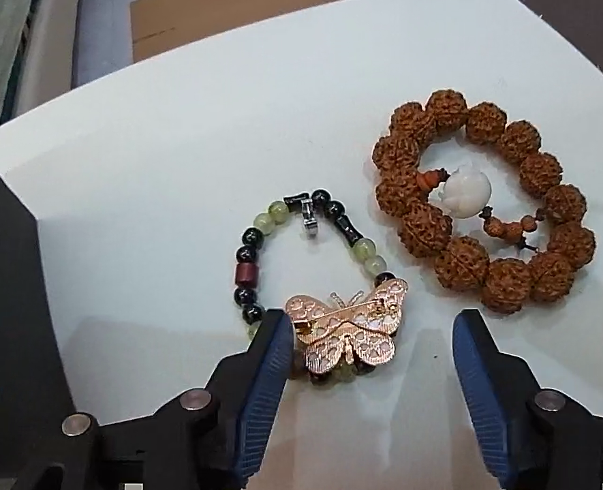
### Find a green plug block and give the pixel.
There isn't a green plug block in this view.

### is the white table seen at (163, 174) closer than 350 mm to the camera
yes

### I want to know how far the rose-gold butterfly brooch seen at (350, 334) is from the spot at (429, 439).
That's roughly 43 mm.

